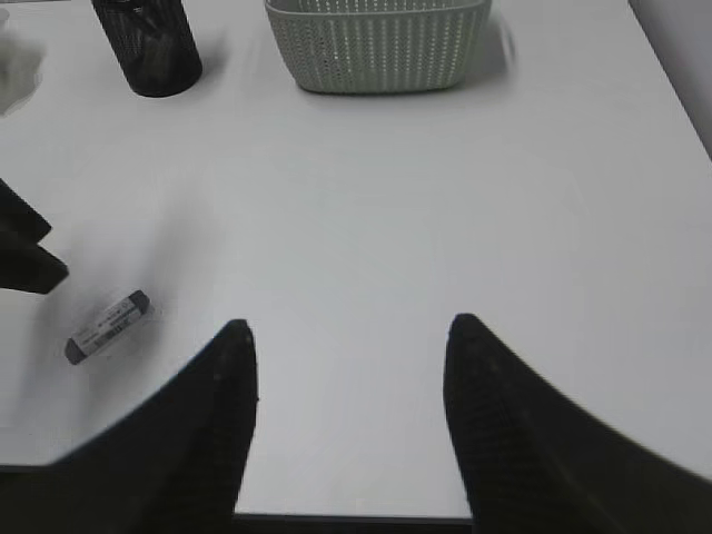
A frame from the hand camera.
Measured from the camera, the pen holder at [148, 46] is 50.5 cm away.
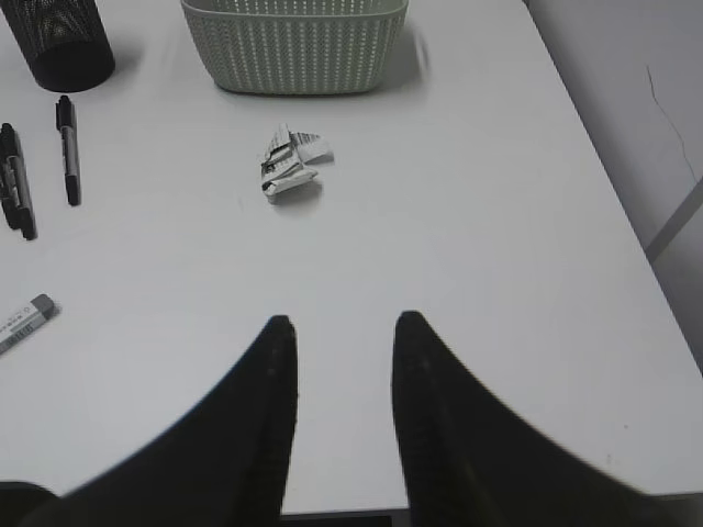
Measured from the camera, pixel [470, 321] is 37.7 cm away.
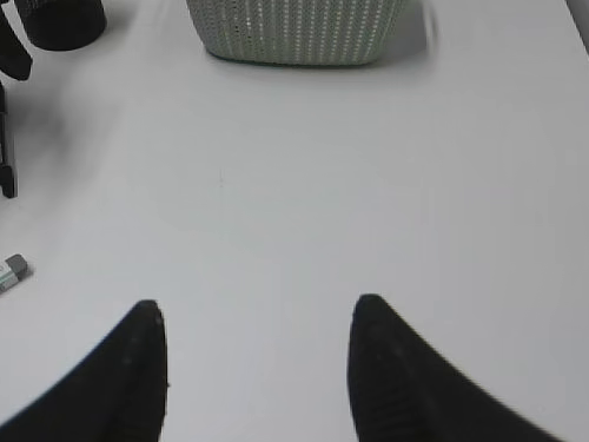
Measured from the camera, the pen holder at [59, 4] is 50.2 cm away.
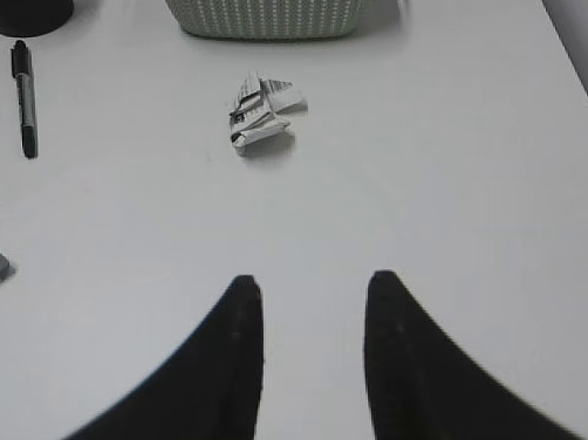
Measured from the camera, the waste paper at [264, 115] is 43.2 cm away.
